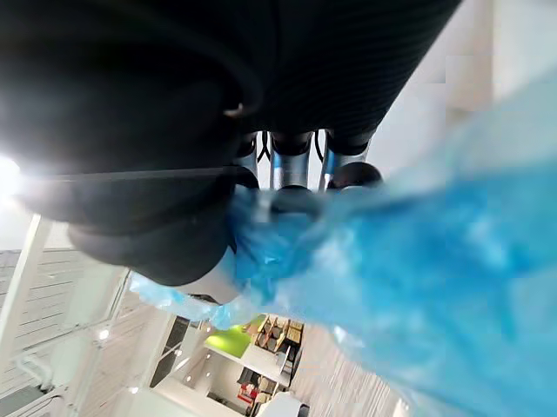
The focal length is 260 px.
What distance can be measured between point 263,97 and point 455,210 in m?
0.08

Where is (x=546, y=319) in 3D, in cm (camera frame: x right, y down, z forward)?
(7.2, 2.6, 6.7)

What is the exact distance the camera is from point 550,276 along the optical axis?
0.07m

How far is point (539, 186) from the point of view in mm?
90

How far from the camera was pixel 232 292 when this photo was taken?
0.09 metres

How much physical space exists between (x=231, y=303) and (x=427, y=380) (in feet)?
0.22

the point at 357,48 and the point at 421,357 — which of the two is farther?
the point at 421,357

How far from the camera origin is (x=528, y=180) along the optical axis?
0.09 meters

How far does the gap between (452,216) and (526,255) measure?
0.02 meters

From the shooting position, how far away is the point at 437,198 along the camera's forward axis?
0.307ft

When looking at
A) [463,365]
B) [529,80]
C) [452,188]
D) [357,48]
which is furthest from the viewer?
[529,80]

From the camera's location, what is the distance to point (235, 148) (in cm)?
6.5

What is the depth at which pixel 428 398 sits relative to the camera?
0.08 m

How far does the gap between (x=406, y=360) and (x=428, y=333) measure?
0.038 ft

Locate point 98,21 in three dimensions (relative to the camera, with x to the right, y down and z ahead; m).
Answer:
(-0.024, -0.028, 0.037)

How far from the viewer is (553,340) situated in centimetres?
6.5

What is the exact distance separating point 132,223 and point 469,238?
9.7 centimetres

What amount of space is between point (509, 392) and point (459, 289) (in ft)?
0.09

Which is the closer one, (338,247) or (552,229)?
(552,229)

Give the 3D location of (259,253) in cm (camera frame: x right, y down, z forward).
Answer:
(-0.4, 1.2, 9.3)

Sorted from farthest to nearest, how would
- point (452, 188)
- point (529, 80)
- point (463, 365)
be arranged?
point (529, 80) → point (452, 188) → point (463, 365)

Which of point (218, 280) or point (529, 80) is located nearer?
point (218, 280)

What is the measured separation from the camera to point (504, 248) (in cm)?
7.9
